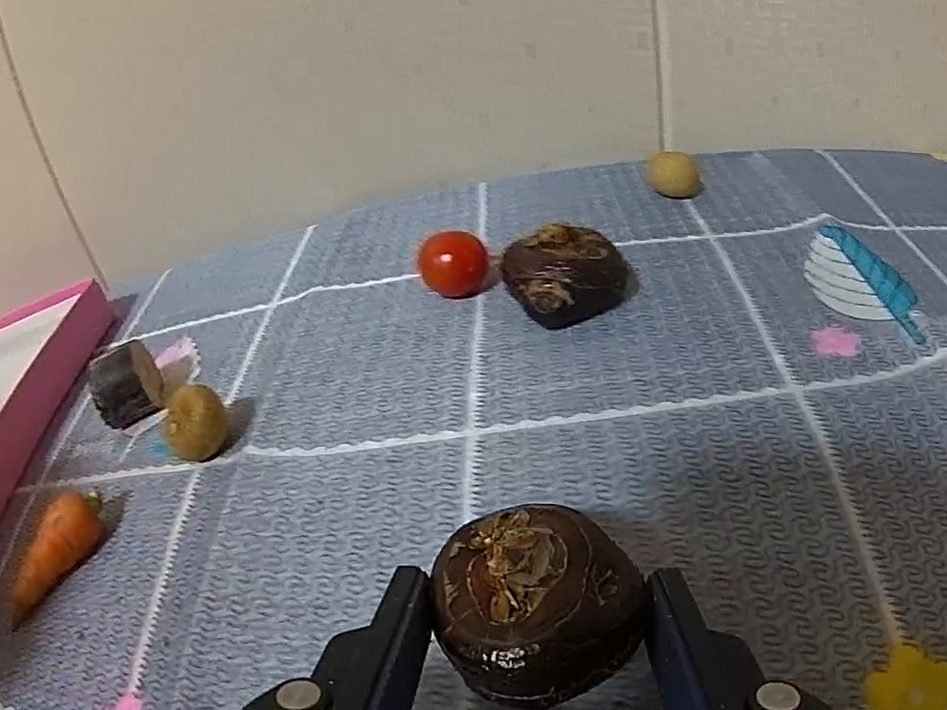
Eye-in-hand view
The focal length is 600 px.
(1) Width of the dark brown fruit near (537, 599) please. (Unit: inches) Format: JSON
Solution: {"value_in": 1.5}
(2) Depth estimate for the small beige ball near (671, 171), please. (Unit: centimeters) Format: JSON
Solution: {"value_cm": 27.0}
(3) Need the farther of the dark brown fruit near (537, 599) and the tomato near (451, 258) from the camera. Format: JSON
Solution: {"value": "tomato"}
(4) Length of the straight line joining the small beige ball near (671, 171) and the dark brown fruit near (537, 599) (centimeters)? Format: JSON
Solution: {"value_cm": 23.8}
